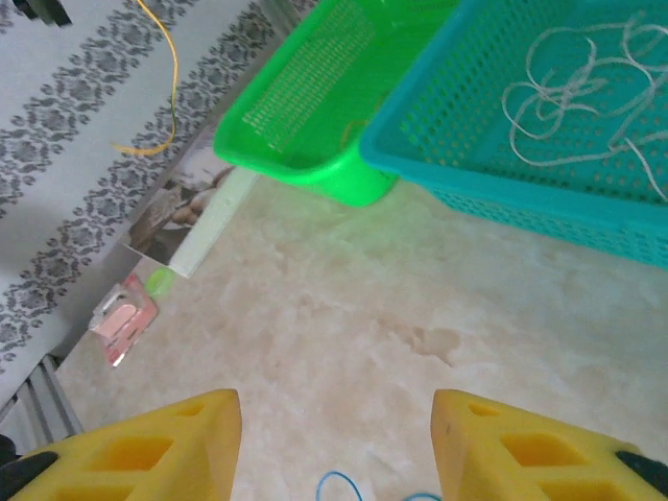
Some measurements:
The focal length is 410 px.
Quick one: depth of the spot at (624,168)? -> The image puts the spot at (624,168) at a depth of 30.8 cm.
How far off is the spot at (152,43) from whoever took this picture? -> The spot at (152,43) lies at roughly 65.5 cm from the camera.
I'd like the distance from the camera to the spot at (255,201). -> The depth of the spot at (255,201) is 56.5 cm.
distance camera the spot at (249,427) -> From the lens, the spot at (249,427) is about 37.1 cm away.
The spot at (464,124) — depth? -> The range from the camera to the spot at (464,124) is 37.7 cm.
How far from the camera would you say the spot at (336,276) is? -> The spot at (336,276) sits 41.4 cm from the camera.
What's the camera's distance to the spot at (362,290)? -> The z-distance from the camera to the spot at (362,290) is 38.6 cm.
